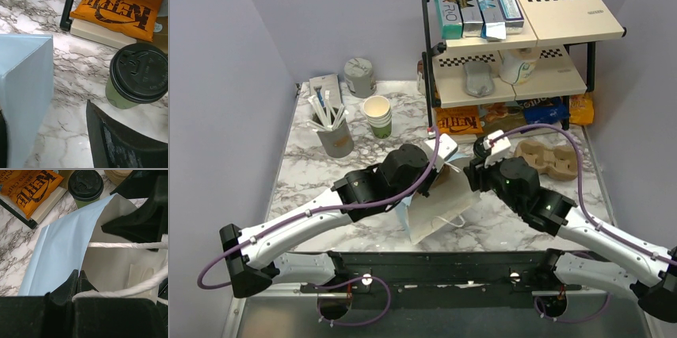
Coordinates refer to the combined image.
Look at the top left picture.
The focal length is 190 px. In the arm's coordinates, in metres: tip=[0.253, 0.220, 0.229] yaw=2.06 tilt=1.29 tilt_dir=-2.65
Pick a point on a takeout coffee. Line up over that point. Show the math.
Takeout coffee: at (140, 75)
Spot straight below the gripper: (57, 142)
Offset right in the picture ≈ 0.118 m
Offset up in the picture ≈ 0.072 m
Picture right, in the arm's axes = (cos(yaw), sin(yaw)) = (cos(2.06), sin(2.06)) = (-0.470, 0.883)
Picture up, in the arm's axes = (-sin(yaw), cos(yaw)) = (-0.883, -0.470)
Move = offset right × picture right + offset up × picture up = 0.118 × (-0.470, 0.883) + 0.072 × (-0.883, -0.470) = (-0.119, 0.070) m
Goal = tip + move = (0.253, 0.220) + (-0.119, 0.070) = (0.134, 0.290) m
Distance to move = √((-0.119)² + 0.070²) = 0.138 m
Already lined up (within 0.02 m)? 0.138 ≥ 0.02, so no
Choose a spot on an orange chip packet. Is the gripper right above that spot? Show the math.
Orange chip packet: at (120, 0)
Spot straight below the gripper: (57, 142)
Offset right in the picture ≈ 0.132 m
Offset up in the picture ≈ 0.263 m
Picture right, in the arm's axes = (cos(yaw), sin(yaw)) = (cos(2.06), sin(2.06)) = (-0.470, 0.883)
Picture up, in the arm's axes = (-sin(yaw), cos(yaw)) = (-0.883, -0.470)
Move = offset right × picture right + offset up × picture up = 0.132 × (-0.470, 0.883) + 0.263 × (-0.883, -0.470) = (-0.294, -0.007) m
Goal = tip + move = (0.253, 0.220) + (-0.294, -0.007) = (-0.041, 0.213) m
Distance to move = √((-0.294)² + (-0.007)²) = 0.294 m
Lined up (within 0.02 m)? 0.294 ≥ 0.02, so no
